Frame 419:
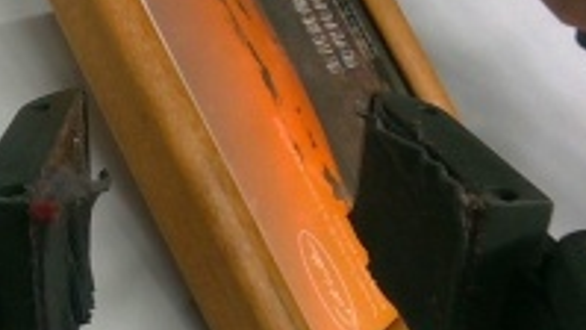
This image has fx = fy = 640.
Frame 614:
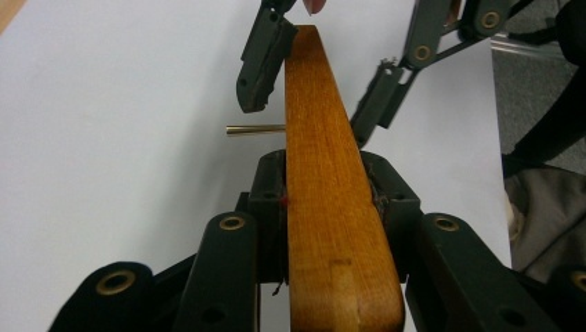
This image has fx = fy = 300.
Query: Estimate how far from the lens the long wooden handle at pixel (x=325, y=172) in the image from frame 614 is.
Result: 8.7 cm
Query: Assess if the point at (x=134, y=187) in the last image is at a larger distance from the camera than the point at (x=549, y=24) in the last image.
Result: No
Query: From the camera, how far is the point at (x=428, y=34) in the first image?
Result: 32.9 cm
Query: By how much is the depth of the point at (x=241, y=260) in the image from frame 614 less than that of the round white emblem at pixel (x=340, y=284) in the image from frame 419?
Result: 11.2 cm
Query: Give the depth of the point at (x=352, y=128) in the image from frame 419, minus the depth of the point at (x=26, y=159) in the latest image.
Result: -5.6 cm
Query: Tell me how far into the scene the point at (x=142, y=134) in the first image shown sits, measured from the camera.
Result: 14.9 cm
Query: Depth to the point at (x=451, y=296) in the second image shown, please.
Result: 5.5 cm
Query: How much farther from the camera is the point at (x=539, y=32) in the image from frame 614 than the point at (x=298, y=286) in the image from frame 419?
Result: 90.9 cm
